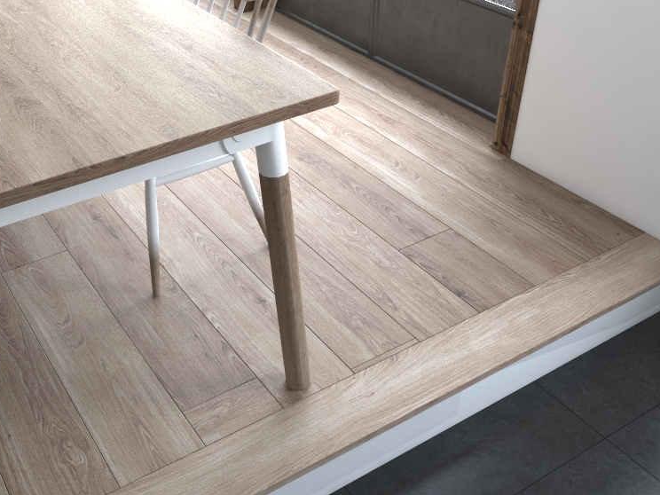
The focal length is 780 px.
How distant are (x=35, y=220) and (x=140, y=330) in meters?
0.65

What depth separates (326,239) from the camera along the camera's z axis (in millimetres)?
2322

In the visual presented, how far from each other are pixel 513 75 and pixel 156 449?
166 cm

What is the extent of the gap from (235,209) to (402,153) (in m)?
0.66

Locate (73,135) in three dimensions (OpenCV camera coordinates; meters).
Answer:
(-0.42, -0.18, 1.25)

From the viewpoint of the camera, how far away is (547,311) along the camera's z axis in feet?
6.87

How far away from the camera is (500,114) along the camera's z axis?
270 cm

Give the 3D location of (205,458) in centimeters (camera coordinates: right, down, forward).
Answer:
(-26, 45, 166)

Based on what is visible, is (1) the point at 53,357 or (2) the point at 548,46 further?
(2) the point at 548,46

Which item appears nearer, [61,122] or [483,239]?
[61,122]

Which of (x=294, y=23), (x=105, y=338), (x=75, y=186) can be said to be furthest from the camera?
(x=294, y=23)

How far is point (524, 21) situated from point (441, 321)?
1.03 meters

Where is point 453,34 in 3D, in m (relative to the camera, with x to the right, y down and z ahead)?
(0.45, -0.79, 2.96)

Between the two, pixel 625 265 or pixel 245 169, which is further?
pixel 625 265

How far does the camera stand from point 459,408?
1927 mm

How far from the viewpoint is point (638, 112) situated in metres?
2.28

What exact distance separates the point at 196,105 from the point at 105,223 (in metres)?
1.12

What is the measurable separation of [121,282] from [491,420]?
3.37ft

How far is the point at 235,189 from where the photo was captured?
99.7 inches

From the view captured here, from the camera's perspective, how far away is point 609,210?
8.13ft

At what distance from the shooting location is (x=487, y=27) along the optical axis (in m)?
2.81

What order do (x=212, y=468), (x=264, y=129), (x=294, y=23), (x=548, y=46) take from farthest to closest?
1. (x=294, y=23)
2. (x=548, y=46)
3. (x=212, y=468)
4. (x=264, y=129)

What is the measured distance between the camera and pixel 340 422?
5.78ft
